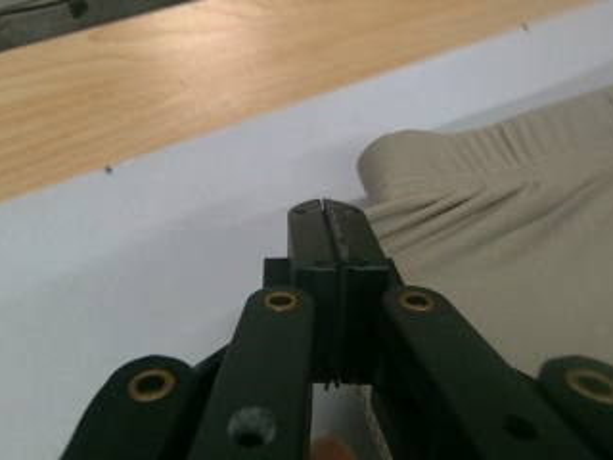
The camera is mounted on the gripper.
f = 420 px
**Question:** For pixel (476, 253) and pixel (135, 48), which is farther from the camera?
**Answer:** pixel (135, 48)

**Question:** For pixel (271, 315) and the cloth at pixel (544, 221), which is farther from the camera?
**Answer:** cloth at pixel (544, 221)

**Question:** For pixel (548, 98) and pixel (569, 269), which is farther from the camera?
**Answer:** pixel (548, 98)

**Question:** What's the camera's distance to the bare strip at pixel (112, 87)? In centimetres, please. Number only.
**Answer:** 18.5

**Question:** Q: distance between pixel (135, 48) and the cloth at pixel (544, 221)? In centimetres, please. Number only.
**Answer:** 19.9

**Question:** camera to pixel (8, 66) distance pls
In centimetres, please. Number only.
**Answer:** 18.9

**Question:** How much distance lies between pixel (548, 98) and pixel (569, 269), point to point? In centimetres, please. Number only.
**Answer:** 8.1

